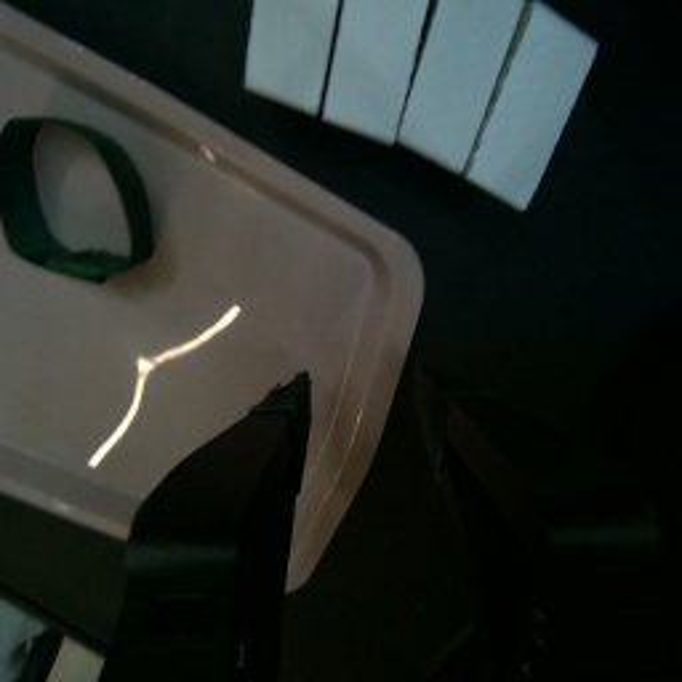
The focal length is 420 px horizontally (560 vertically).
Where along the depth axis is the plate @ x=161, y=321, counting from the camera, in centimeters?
The depth is 17.9 cm.
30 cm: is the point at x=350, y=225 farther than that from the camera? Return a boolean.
false
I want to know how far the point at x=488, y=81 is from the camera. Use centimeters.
Approximately 12.7 cm.
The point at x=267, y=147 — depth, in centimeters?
I'd estimate 16.1 cm.
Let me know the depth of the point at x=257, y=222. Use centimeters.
Maybe 16.7 cm.
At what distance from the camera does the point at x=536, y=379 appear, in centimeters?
I'd estimate 18.6 cm.
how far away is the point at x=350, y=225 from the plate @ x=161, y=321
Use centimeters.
Approximately 8.7 cm.
